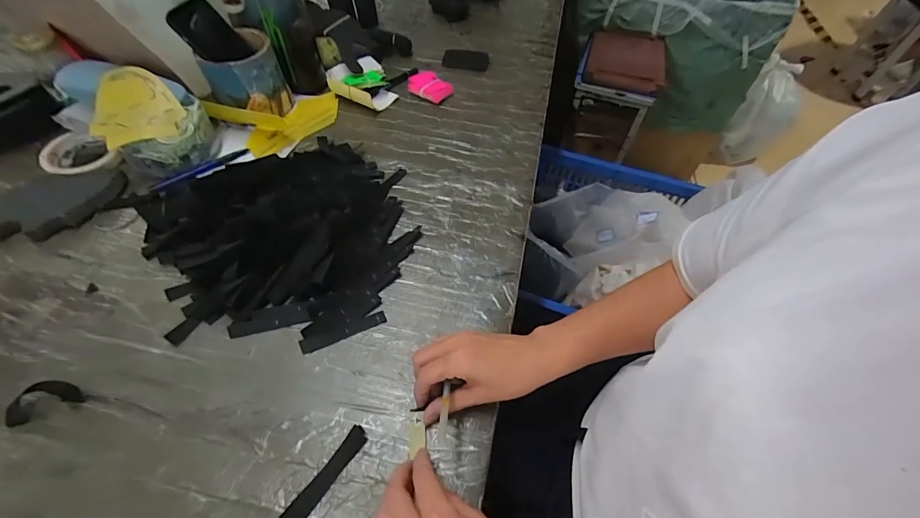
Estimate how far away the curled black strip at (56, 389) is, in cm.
36.9
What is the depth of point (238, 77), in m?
0.554
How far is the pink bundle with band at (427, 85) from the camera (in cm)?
67.5
